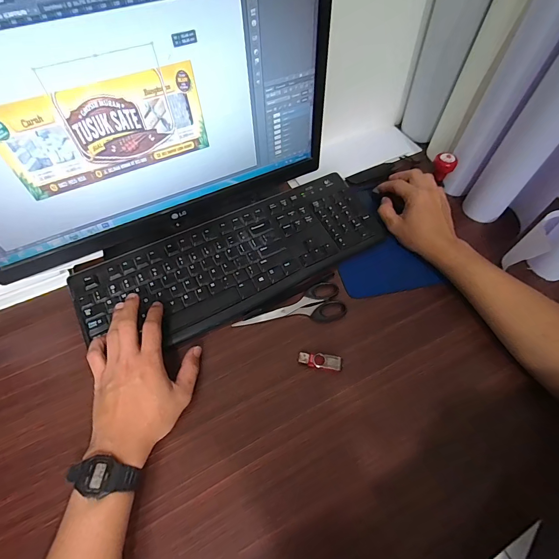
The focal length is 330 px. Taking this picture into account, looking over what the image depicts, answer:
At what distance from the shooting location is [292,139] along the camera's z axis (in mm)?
436

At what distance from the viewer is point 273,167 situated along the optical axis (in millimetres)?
457

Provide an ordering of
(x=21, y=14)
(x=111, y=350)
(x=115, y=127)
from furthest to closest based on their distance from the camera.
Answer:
(x=111, y=350) > (x=115, y=127) > (x=21, y=14)

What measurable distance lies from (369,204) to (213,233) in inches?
10.08

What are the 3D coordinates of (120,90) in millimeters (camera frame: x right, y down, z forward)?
(-148, -176, 304)

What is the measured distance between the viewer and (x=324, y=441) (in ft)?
1.192

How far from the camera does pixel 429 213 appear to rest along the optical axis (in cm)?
46.5

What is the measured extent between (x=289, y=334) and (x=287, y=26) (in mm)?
343

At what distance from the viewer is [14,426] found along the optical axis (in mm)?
375

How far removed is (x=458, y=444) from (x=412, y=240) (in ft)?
0.903

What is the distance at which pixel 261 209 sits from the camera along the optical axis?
0.514 m

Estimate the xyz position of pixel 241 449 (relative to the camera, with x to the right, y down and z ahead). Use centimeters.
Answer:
(-4.2, 18.8, 36.2)

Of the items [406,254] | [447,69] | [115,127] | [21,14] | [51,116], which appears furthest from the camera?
[447,69]

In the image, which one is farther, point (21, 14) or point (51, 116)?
point (51, 116)

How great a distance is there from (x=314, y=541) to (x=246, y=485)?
0.086 meters

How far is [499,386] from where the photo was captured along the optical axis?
1.364ft

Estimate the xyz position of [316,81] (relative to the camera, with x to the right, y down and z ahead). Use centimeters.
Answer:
(4.5, -23.8, 39.3)

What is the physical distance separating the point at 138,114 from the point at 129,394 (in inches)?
11.28

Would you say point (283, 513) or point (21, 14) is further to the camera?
point (283, 513)

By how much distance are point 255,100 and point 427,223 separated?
0.285 m

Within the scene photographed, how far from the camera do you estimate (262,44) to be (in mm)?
334

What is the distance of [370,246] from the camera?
496mm

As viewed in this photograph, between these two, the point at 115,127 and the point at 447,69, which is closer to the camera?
the point at 115,127
